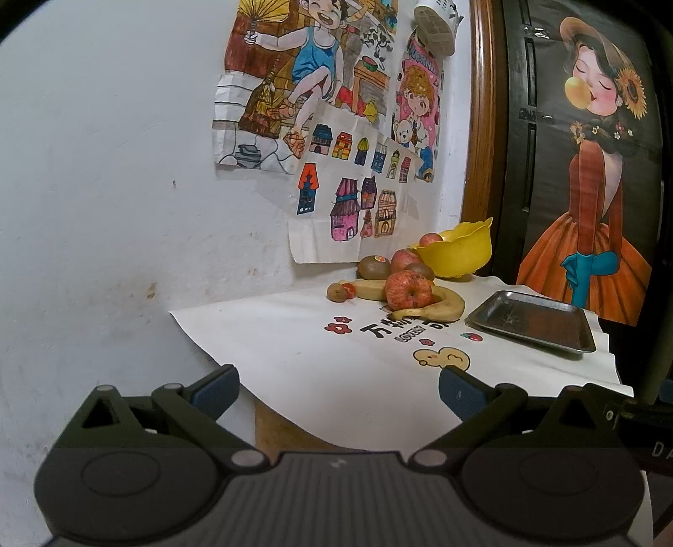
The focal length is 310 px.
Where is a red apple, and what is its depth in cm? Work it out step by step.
Location: (407, 289)
Opposite edges: (385, 293), (432, 285)
Size in pixels = √((432 - 385)² + (293 - 285)²) = 48 px
Physical size ≈ 6.7 cm
Distance = focal length · physical size / size in pixels = 310 · 6.7 / 48 = 43.3 cm
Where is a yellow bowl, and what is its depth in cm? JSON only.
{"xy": [463, 251], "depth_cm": 64.3}
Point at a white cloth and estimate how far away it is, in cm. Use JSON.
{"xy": [356, 390], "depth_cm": 24.8}
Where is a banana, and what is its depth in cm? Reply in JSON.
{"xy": [449, 308], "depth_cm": 42.0}
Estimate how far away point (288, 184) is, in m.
0.425
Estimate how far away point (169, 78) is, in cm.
24.3
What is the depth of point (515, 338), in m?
0.385
